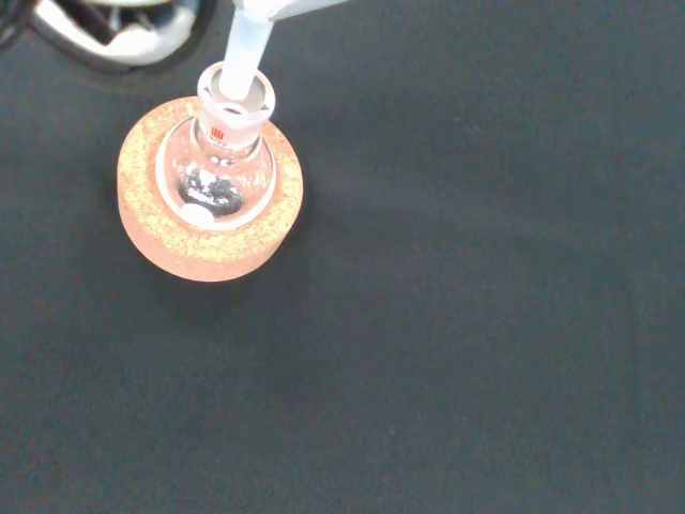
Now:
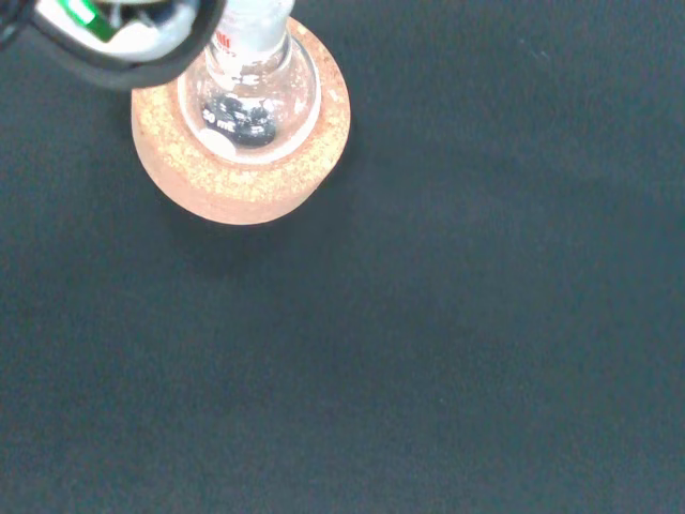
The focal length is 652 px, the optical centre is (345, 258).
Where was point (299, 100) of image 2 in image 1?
[259, 176]
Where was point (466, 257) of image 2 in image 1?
[411, 305]
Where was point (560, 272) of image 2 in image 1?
[496, 316]
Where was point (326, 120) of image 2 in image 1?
[282, 191]
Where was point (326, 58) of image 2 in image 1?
[282, 141]
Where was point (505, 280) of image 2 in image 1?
[447, 324]
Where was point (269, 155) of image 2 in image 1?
[233, 222]
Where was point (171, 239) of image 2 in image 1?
[151, 296]
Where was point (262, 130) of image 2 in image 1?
[227, 201]
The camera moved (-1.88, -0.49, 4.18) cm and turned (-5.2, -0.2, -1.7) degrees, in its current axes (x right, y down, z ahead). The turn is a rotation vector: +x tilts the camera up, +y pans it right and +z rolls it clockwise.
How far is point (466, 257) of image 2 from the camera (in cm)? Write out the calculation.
In image 1: (411, 305)
Lens distortion: small
Corrected for the turn = (411, 305) rotated by (5.2, 0.2, 1.7) degrees = (413, 248)
Shift in x = 413 − 466 = -53 px
Pixels from centre = 413 − 345 = 68 px
Depth = (focal length × move right − pixels from centre × move ahead) ÷ shift = (652 × (-1.88) − 68 × 4.18) ÷ (-53) = (-1225.76 − 284.24) ÷ (-53) = -1510 ÷ (-53) = 28.5 cm
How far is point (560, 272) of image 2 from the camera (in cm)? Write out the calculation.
In image 1: (496, 316)
Lens distortion: small
Corrected for the turn = (496, 316) rotated by (5.2, 0.2, 1.7) degrees = (497, 261)
Shift in x = 497 − 560 = -63 px
Pixels from centre = 497 − 345 = 152 px
Depth = (focal length × move right − pixels from centre × move ahead) ÷ shift = (652 × (-1.88) − 152 × 4.18) ÷ (-63) = (-1225.76 − 635.36) ÷ (-63) = -1861.12 ÷ (-63) = 29.5 cm
